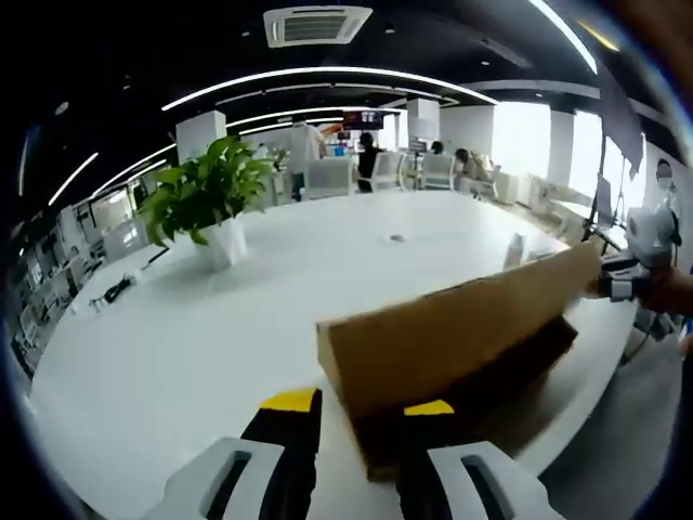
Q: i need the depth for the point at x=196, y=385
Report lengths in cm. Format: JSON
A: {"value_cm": 25.2}
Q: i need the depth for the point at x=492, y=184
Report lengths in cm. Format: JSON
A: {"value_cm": 276.5}
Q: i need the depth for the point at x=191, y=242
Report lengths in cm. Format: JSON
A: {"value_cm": 74.0}
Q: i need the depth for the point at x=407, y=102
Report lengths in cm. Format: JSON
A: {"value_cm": 452.1}
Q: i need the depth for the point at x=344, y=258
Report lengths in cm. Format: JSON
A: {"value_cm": 54.1}
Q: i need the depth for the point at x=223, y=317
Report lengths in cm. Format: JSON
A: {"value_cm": 37.4}
